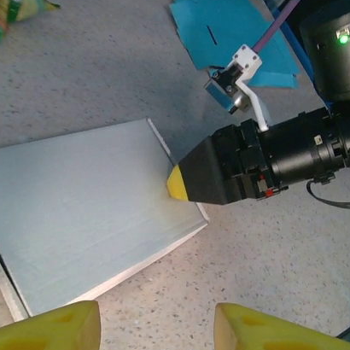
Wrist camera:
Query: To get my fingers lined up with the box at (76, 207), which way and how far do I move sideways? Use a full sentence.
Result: The sideways correction needed to align the end effector with the box at (76, 207) is 66 millimetres to the left.
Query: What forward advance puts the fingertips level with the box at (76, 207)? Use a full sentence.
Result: For the fingertips to be even with the box at (76, 207), the arm must advance 168 millimetres.
